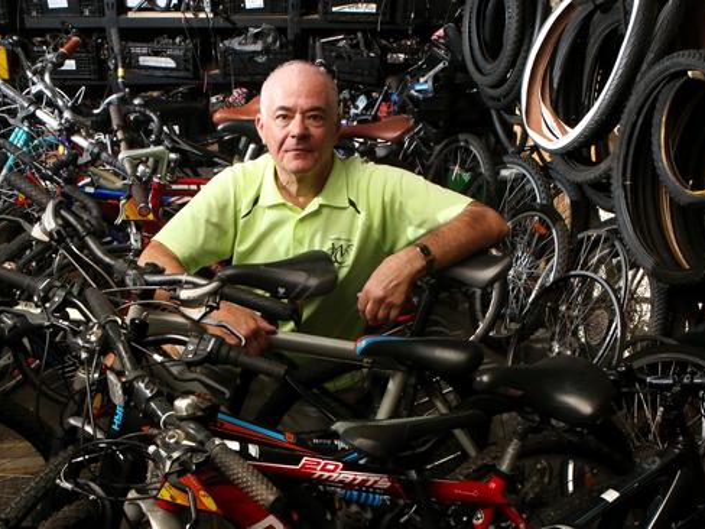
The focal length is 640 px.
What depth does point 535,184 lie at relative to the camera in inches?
132

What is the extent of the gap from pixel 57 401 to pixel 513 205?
2.62m

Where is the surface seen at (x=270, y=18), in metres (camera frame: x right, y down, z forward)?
(-0.67, -2.01, 5.17)

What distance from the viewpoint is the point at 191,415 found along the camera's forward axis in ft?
3.37

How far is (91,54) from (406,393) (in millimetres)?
4621

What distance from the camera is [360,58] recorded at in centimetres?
488

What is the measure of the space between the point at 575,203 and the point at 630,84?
2.52ft

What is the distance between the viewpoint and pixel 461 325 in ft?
11.3

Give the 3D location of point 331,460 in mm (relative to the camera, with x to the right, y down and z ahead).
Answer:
(-46, 420, 1367)

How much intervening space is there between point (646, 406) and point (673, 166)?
0.91 meters

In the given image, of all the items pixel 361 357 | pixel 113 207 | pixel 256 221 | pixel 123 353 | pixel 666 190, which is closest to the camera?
pixel 123 353

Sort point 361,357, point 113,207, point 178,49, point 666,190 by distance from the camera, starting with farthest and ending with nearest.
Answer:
point 178,49, point 113,207, point 666,190, point 361,357

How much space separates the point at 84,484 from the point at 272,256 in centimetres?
97

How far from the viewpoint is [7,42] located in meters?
3.84

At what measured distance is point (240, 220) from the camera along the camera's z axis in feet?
6.34

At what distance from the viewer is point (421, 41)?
5.31 m

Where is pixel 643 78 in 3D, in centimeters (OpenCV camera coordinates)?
(107, -68, 240)

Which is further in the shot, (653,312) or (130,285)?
(653,312)

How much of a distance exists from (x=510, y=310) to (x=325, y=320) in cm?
159

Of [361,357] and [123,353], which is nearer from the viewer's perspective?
[123,353]

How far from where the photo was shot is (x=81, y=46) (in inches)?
200

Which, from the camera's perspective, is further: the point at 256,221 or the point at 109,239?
the point at 109,239

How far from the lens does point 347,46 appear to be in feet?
16.4
